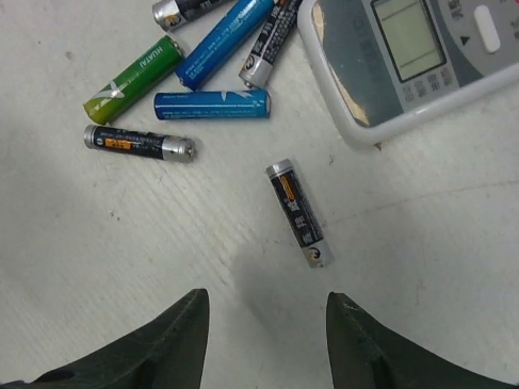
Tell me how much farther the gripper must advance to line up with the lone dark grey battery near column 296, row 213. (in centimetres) approx. 2.9cm
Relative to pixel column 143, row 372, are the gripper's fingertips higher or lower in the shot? higher
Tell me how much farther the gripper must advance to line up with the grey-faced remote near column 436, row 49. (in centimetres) approx. 5.2cm
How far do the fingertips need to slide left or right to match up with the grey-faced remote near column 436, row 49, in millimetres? right: 55mm
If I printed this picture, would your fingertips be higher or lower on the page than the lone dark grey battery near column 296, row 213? lower
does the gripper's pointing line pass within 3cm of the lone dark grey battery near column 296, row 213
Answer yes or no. yes
